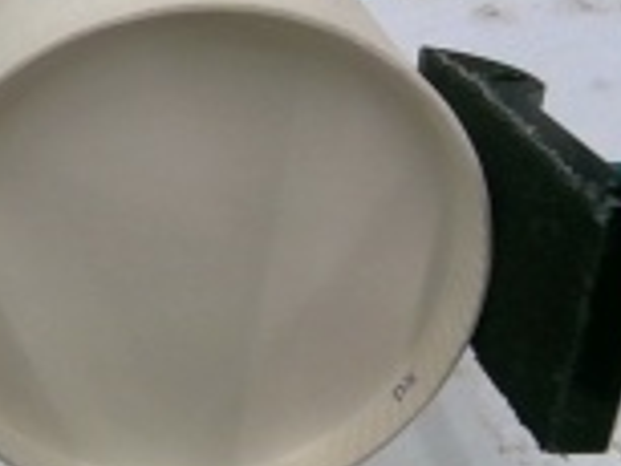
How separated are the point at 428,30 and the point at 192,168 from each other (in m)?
0.339

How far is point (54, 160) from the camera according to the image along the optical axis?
0.224 ft

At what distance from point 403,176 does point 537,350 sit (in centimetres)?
2.2

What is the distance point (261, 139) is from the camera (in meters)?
0.071

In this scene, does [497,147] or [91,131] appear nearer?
[91,131]

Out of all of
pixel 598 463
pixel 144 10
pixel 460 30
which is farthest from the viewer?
pixel 460 30

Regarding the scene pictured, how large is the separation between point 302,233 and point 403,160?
0.010 m

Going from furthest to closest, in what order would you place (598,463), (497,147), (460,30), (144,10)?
(460,30) → (598,463) → (497,147) → (144,10)

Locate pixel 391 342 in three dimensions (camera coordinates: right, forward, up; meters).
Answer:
(0.007, 0.085, -0.010)

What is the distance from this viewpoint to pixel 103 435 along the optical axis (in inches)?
3.24

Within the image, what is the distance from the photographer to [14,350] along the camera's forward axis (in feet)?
0.251

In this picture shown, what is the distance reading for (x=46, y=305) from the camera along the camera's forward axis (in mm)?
75

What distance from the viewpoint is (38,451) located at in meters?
0.082

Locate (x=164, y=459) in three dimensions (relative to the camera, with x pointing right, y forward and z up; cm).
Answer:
(-1.4, 8.5, -2.2)

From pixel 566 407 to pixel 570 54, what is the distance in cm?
31.5

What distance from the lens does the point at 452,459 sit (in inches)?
9.31

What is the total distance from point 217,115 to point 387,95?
14mm

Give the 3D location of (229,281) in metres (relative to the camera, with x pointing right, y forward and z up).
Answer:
(-0.007, 0.077, -0.004)

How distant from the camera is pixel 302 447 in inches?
3.47

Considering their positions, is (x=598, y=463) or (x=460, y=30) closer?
(x=598, y=463)

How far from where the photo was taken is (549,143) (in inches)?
3.32

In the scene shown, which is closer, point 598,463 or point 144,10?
point 144,10

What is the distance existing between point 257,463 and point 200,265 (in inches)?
0.91
